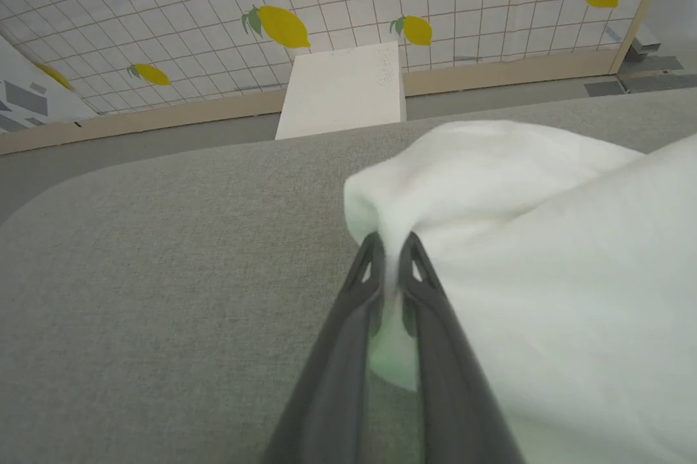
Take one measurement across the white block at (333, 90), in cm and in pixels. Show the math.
Physical span ≈ 22.7 cm
Edges: (285, 98), (401, 81)
Span in pixels = sqrt((401 - 285)^2 + (98 - 81)^2) = 117 px
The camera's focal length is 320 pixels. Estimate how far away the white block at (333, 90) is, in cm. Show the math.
Distance = focal length * physical span / span in pixels = 320 * 22.7 / 117 = 62.1 cm
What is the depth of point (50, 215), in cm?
23.5
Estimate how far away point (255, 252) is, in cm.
17.4
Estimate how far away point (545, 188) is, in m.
0.133
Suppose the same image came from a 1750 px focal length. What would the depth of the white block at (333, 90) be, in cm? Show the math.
Distance = focal length * physical span / span in pixels = 1750 * 22.7 / 117 = 339.5 cm
